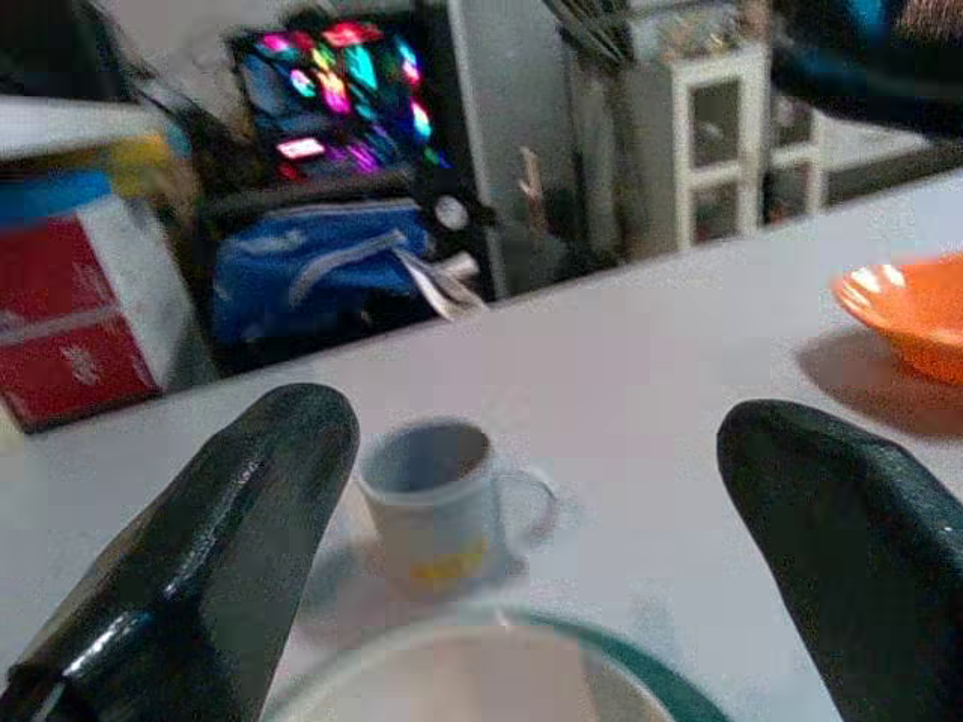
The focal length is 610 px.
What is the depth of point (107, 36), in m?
0.849
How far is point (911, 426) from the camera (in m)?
0.421
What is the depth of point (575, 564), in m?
0.353
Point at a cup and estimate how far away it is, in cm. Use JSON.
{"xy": [446, 540], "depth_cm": 33.4}
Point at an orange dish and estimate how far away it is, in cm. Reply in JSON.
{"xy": [911, 301], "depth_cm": 51.9}
